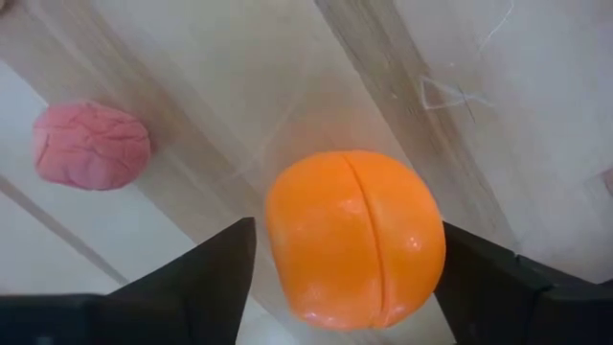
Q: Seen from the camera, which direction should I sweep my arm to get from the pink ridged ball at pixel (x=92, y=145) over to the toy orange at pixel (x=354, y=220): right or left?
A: Right
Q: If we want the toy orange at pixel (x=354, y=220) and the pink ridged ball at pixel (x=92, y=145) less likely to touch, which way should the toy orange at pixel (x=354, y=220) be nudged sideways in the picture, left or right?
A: Right
